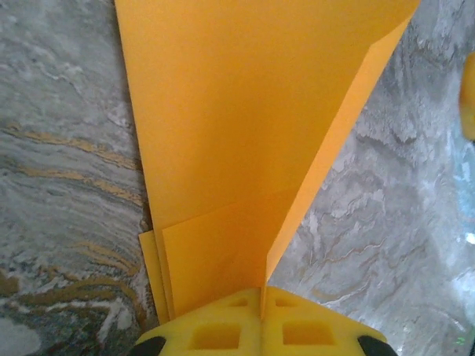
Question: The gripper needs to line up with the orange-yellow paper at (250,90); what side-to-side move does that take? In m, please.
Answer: 0.003 metres left.

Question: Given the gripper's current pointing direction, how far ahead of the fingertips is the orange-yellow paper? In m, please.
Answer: 0.026 metres.

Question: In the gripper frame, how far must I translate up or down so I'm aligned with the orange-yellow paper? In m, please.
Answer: 0.059 metres up.

